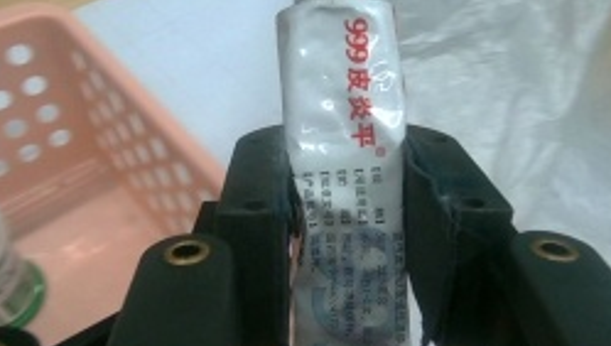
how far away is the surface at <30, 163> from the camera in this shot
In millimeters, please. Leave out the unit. 250
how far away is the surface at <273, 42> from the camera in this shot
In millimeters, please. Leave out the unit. 338
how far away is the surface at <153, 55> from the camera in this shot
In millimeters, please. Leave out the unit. 327
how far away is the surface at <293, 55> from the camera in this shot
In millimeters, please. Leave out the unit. 90
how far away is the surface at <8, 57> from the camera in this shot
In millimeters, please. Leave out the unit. 216
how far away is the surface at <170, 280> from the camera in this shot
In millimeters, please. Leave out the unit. 70
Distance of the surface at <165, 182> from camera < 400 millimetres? yes
